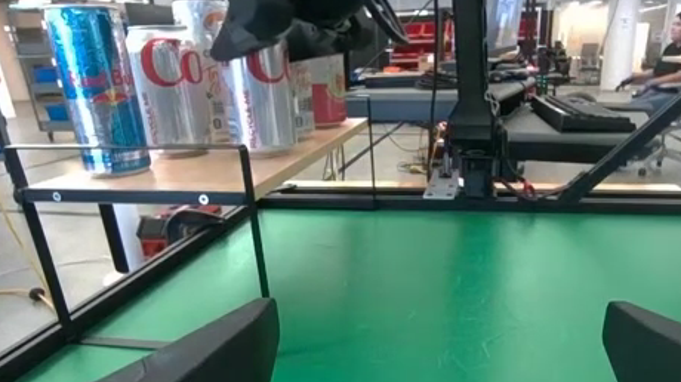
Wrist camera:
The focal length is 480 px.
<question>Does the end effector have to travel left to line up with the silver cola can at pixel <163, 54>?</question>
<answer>Yes</answer>
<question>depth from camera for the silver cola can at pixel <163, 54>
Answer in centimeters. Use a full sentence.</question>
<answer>In this image, the depth of the silver cola can at pixel <163, 54> is roughly 44.0 cm.</answer>
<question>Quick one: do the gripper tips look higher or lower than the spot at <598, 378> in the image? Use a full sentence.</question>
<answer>In the image, the gripper tips appear higher than the spot at <598, 378>.</answer>
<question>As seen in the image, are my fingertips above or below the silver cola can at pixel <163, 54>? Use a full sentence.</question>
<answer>The fingertips appear below the silver cola can at pixel <163, 54> in the image.</answer>
